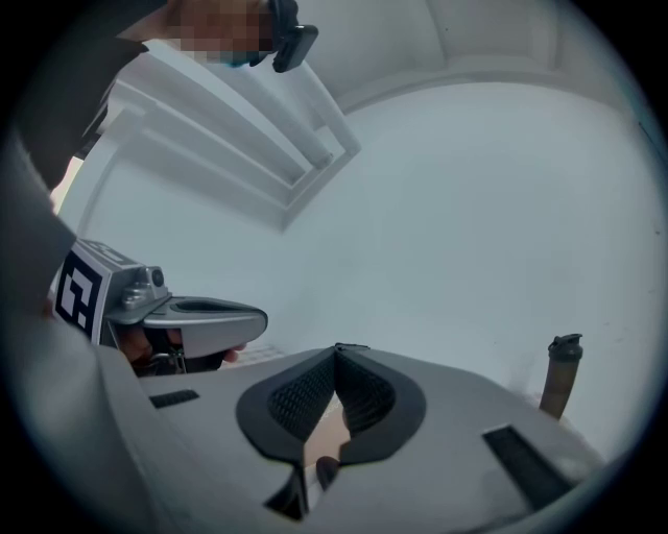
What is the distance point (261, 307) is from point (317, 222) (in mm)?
544

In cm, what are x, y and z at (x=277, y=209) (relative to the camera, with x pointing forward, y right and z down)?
(91.4, -36.0, -34.2)

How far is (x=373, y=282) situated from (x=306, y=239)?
1.394 ft

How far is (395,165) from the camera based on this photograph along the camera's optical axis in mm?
625

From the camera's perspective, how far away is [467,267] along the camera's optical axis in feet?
1.390

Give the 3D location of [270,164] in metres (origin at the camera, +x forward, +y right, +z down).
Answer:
(0.861, -0.408, -0.635)

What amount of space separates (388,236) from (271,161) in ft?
2.798

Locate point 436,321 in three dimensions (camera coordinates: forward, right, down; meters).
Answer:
(0.444, 0.329, 0.187)

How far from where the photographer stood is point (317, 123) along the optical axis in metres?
0.950

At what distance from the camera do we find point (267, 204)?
0.860 meters

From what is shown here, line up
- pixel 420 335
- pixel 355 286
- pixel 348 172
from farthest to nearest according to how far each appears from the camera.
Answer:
pixel 348 172, pixel 355 286, pixel 420 335

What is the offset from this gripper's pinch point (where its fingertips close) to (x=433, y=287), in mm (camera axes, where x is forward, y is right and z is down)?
(366, 334, 24)

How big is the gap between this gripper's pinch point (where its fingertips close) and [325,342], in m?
0.611

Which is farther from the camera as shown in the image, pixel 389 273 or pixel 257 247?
pixel 257 247

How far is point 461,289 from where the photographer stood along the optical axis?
0.422 metres

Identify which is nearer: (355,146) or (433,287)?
(433,287)

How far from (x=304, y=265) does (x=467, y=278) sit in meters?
0.690

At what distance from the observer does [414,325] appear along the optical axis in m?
0.479

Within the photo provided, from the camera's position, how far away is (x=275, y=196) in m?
0.903

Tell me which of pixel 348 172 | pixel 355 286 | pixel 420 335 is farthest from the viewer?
pixel 348 172

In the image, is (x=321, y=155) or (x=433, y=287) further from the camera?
(x=321, y=155)

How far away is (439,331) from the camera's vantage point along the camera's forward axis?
43.2cm

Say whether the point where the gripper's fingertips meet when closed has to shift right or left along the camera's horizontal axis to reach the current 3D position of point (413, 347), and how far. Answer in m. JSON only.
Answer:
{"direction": "right", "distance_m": 0.272}

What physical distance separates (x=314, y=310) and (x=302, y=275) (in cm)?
18.8

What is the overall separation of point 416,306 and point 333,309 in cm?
33.2

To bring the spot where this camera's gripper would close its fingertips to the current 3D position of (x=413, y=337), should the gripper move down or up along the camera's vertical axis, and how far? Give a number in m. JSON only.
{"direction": "down", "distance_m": 0.194}

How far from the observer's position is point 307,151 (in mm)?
759
